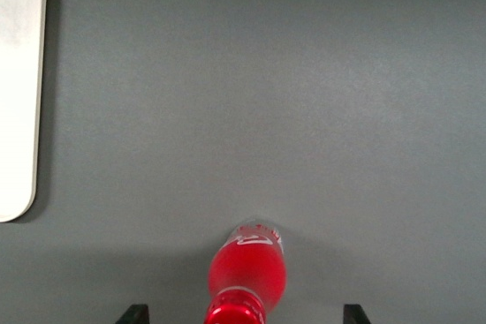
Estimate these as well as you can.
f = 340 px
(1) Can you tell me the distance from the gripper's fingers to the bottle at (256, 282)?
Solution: I'd put it at 0.040 m.
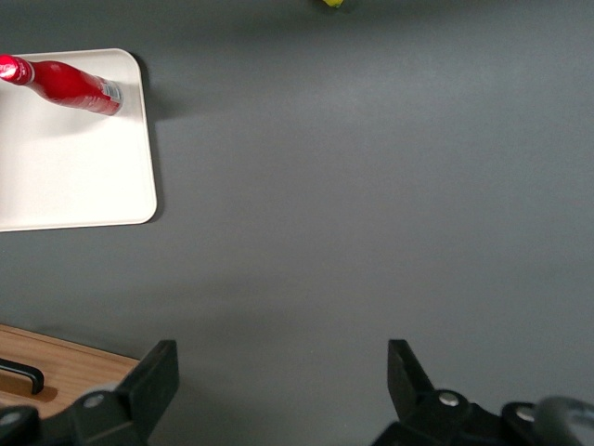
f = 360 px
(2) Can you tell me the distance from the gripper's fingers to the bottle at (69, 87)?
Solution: I'd put it at 0.446 m.
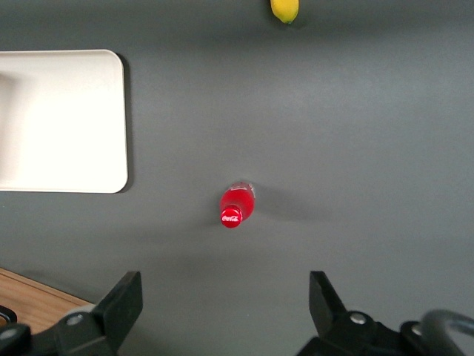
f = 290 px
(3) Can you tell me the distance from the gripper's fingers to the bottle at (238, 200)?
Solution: I'd put it at 0.259 m.
